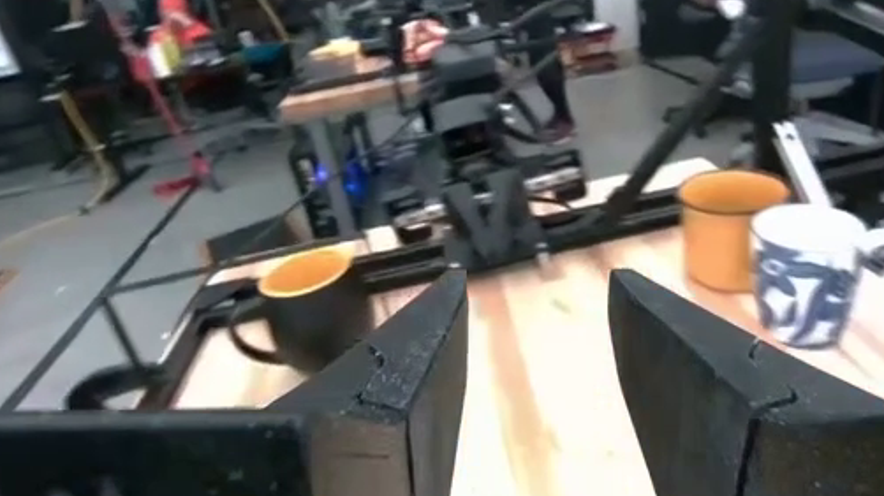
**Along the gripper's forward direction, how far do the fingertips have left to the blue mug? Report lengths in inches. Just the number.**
12.4

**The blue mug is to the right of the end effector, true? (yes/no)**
Yes.

